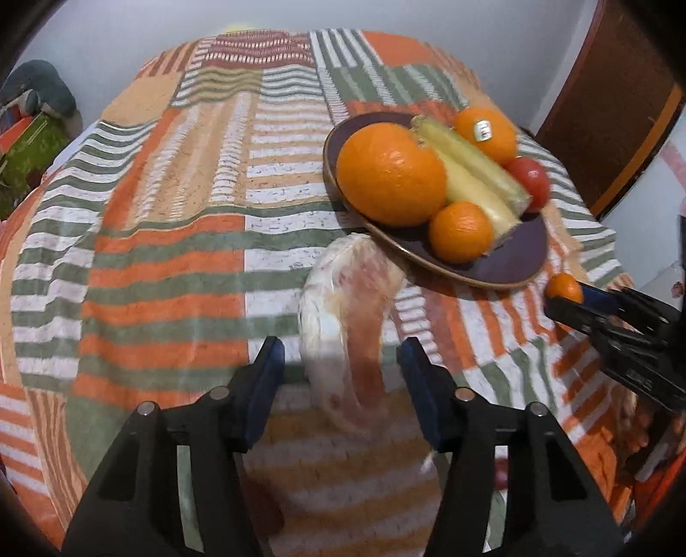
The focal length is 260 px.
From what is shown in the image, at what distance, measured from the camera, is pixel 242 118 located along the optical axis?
0.200 m

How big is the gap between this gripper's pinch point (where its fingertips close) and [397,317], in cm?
3.1

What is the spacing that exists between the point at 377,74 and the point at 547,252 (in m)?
0.323

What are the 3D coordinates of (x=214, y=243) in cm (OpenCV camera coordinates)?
(-7.2, -1.8, 13.3)

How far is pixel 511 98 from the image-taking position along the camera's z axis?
123.2 centimetres

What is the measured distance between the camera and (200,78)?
23.3 centimetres

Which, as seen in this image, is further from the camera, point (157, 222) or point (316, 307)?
point (157, 222)

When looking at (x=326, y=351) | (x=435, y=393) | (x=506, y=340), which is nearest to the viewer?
(x=435, y=393)

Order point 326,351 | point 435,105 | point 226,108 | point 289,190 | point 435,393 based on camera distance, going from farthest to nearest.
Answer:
1. point 435,105
2. point 226,108
3. point 289,190
4. point 326,351
5. point 435,393

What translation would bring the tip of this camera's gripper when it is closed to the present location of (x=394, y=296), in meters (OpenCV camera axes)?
(0.027, -0.024, 0.008)

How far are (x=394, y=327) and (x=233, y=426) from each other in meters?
0.091

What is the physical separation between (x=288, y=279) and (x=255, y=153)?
11.1 centimetres

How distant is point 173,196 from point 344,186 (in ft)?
0.386

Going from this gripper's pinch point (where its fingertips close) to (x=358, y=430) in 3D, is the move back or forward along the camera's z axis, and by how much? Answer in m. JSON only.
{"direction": "back", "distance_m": 0.028}

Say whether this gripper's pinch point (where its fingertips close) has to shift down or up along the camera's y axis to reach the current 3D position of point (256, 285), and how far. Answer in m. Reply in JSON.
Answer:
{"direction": "up", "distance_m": 0.030}

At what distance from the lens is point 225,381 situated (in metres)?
0.105

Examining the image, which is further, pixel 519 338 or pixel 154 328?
pixel 519 338

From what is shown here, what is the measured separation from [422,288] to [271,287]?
82 millimetres

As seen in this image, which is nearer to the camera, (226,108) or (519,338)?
(519,338)

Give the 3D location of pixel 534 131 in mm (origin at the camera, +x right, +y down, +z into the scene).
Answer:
(1524, -1157, 1456)

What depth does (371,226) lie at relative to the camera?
0.133m

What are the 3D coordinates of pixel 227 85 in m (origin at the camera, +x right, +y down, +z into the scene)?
(-0.145, -0.237, 0.239)

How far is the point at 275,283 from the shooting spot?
132 mm

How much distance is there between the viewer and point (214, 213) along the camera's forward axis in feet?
0.460

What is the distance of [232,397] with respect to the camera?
7.2 centimetres

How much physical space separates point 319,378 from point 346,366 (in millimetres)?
12

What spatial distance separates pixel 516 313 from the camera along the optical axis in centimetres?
14.5
